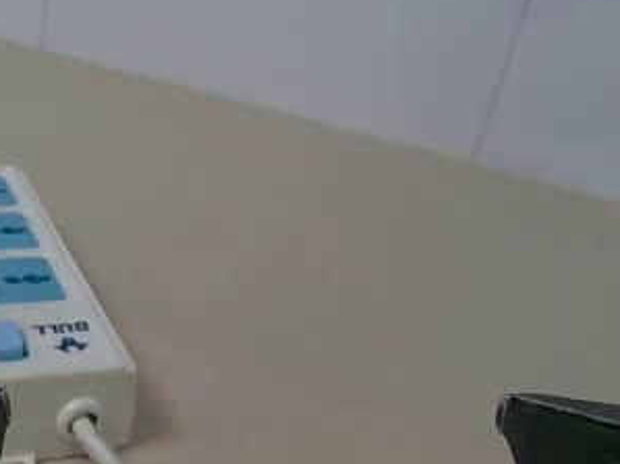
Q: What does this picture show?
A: A white power strip with blue sockets lies on a plain beige surface beside a pale wall, with dark gripper parts at the bottom edges.
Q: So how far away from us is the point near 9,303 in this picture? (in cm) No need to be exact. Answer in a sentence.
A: The distance from the camera to the point near 9,303 comes out to 27 cm.
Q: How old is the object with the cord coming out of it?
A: The photo doesn't show how old it is.
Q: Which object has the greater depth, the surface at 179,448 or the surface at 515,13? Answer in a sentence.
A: Out of the surface at 179,448 and the surface at 515,13, the one further from the camera is the surface at 515,13.
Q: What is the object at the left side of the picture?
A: A white and blue power strip
